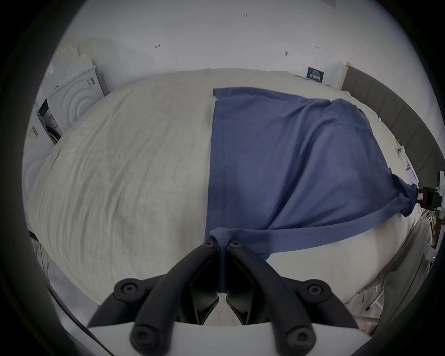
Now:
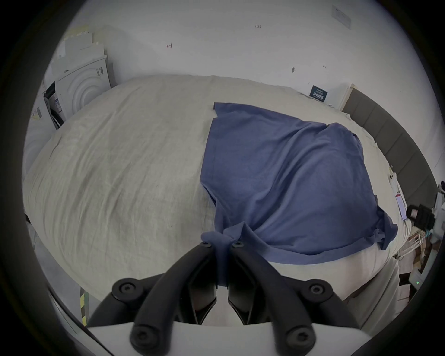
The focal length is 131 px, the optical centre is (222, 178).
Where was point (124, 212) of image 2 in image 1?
[127, 211]
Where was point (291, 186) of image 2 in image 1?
[311, 160]
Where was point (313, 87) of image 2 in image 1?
[309, 68]
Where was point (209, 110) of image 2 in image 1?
[209, 97]
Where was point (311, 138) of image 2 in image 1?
[318, 113]
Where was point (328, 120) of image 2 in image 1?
[331, 96]
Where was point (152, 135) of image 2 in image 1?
[152, 128]
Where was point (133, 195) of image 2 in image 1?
[136, 190]
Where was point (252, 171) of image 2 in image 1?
[267, 149]
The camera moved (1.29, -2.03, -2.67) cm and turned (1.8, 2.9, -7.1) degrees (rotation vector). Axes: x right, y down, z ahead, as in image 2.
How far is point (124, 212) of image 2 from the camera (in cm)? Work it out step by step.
Match in image 1: (127, 211)
Lens distortion: too large to triangulate
Depth ≈ 16.0 cm
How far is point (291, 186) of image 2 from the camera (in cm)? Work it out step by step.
Match in image 1: (311, 160)
Lens distortion: too large to triangulate
Depth ≈ 21.3 cm
